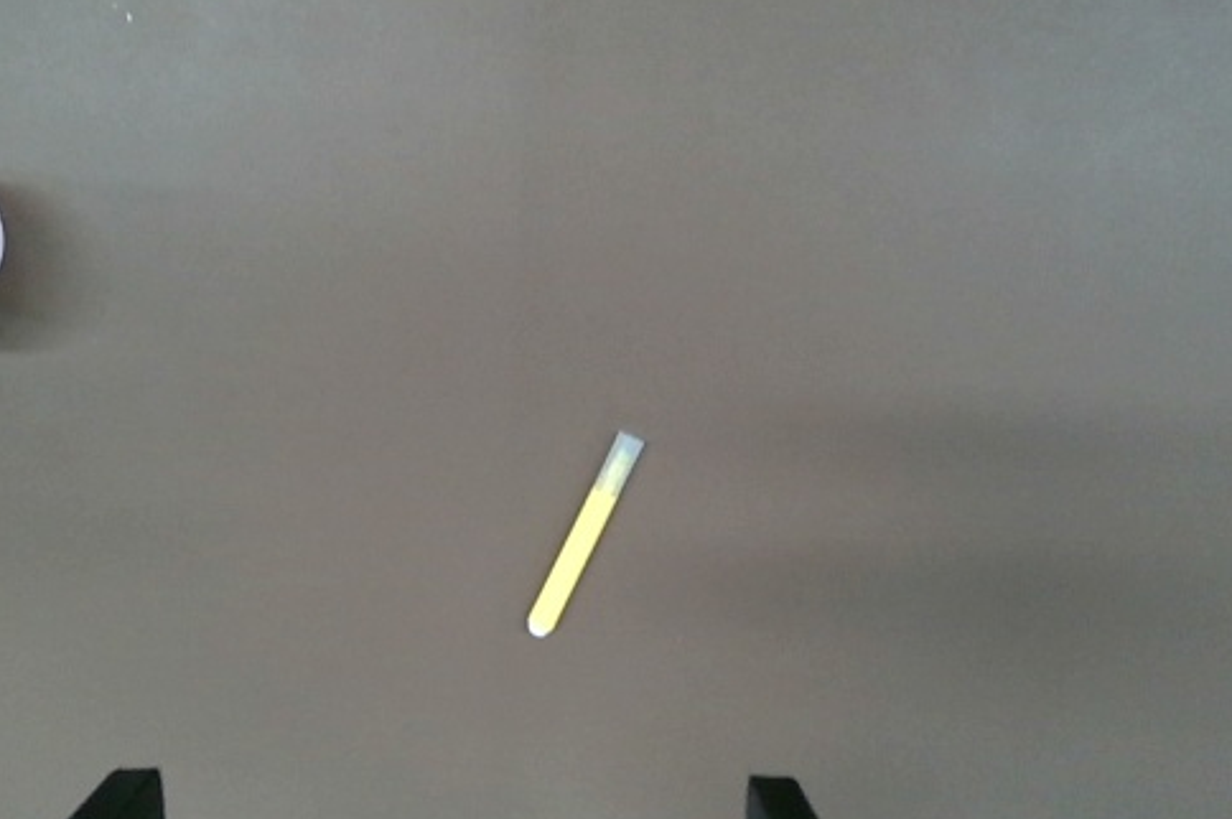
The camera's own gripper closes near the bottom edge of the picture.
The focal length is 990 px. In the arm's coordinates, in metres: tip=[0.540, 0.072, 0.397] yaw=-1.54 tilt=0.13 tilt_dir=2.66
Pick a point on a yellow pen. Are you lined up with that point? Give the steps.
Yellow pen: at (617, 466)
Going straight down, the gripper lands at: (552, 379)
Error right in the picture ≈ 0.037 m
Error up in the picture ≈ -0.050 m
Picture right, in the arm's axes = (cos(yaw), sin(yaw)) = (cos(-1.54), sin(-1.54)) = (0.031, -1.000)
Picture up, in the arm's axes = (-sin(yaw), cos(yaw)) = (1.000, 0.031)
Move = error right × picture right + error up × picture up = 0.037 × (0.031, -1.000) + (-0.050) × (1.000, 0.031) = (-0.049, -0.039) m
Goal = tip + move = (0.540, 0.072) + (-0.049, -0.039) = (0.491, 0.033) m
Distance to move = √((-0.049)² + (-0.039)²) = 0.063 m
Lined up (within 0.02 m)? 0.063 ≥ 0.02, so no
